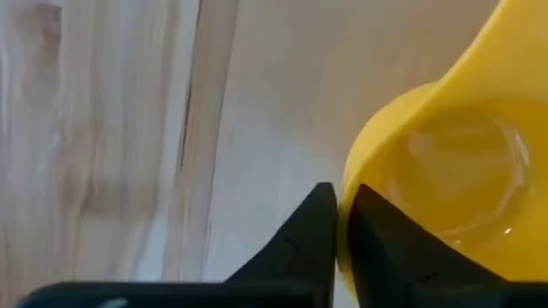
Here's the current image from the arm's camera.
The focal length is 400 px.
(1) For this image, determine the depth of pixel x=177, y=185. (in centimeters) Return JSON.
Solution: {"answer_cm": 15.0}
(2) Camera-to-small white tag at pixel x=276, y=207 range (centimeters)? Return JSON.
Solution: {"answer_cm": null}
(3) Could you estimate how far pixel x=257, y=42 is from the camera (centimeters)? Return JSON.
Solution: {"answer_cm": 12.6}
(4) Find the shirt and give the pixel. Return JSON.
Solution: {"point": null}
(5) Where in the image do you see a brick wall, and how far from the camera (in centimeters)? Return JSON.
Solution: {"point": null, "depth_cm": null}
(6) Locate a yellow cup with one point. Return JSON.
Solution: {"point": [501, 172]}
